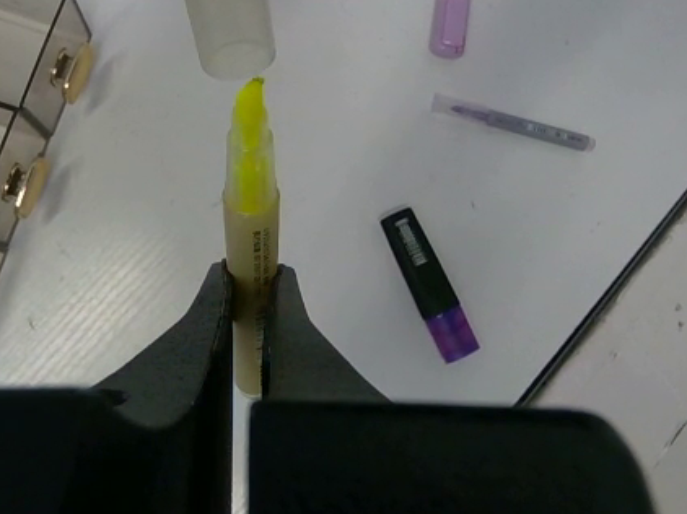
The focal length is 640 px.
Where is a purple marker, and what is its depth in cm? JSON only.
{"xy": [435, 296], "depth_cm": 42.2}
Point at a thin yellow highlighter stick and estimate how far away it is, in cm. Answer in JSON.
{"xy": [249, 194], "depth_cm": 11.7}
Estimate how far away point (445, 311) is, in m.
0.42
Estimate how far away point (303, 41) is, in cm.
45.5
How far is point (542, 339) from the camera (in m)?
0.44
